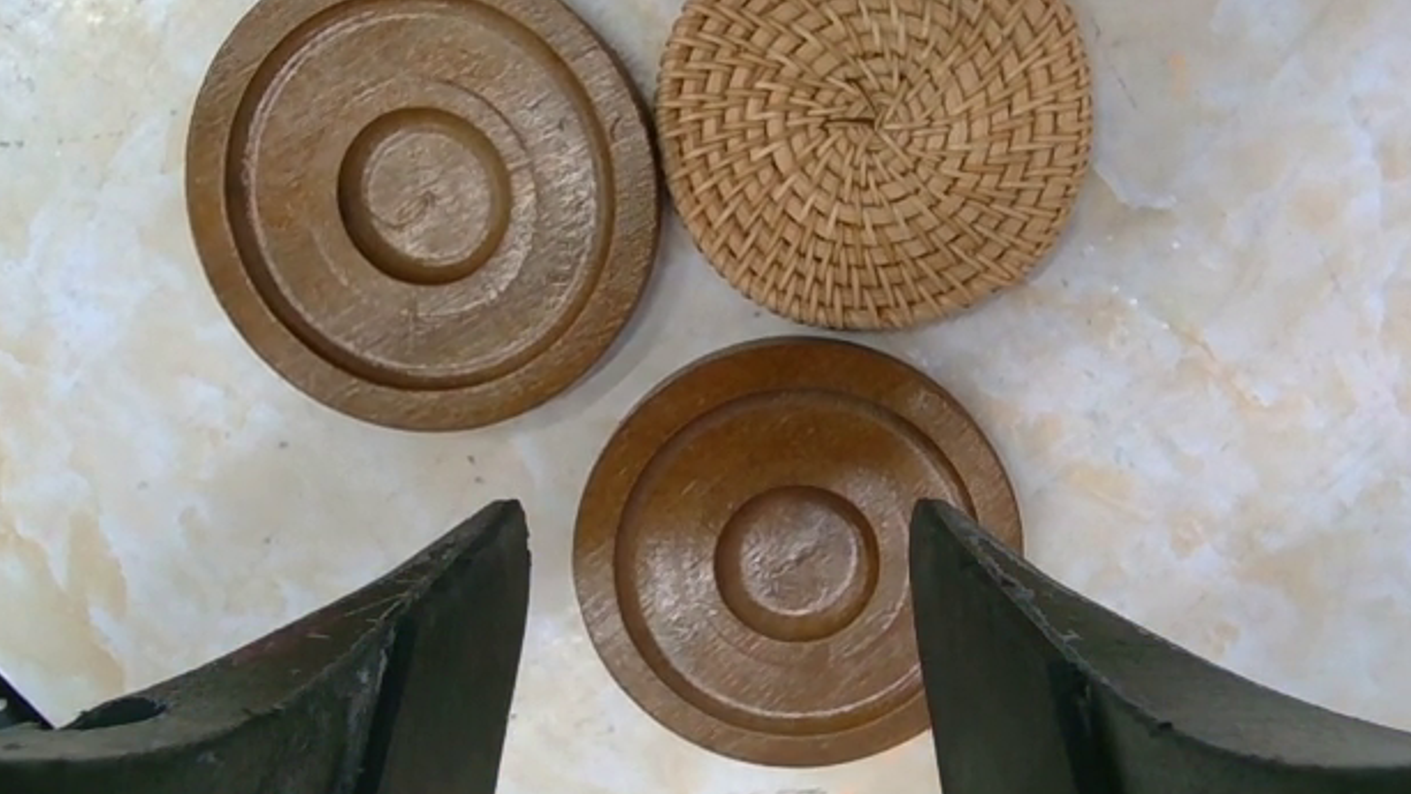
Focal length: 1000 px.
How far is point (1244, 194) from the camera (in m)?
0.233
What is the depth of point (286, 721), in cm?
7.1
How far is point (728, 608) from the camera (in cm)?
24.9
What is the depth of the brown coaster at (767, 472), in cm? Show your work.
Real size ≈ 10.9 cm
Opposite edges: (687, 737), (883, 354)
Size in pixels = √((883 − 687)² + (737 − 354)²) = 430 px
Distance = focal length × real size / size in pixels = 1000 × 10.9 / 430 = 25.3 cm
